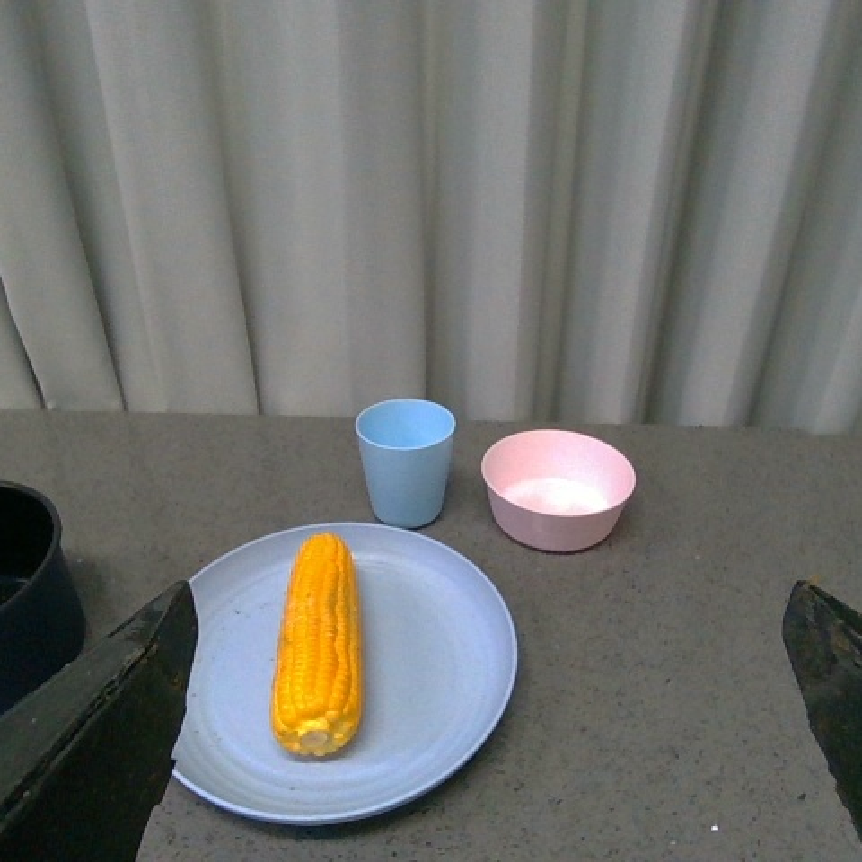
How much up or down, in gripper terms, separates the jaws' aim from the corn located at (315, 710)? Use centimetres. Digits only. Positive means down.
23.5
Relative to my fingertips, how far to the side is the corn located at (315, 710)? Use centimetres. Digits only. Positive means right.
-6.2
Robot self-check: advance 10 cm in gripper direction; still short of the corn located at (315, 710)? Return a boolean.
true
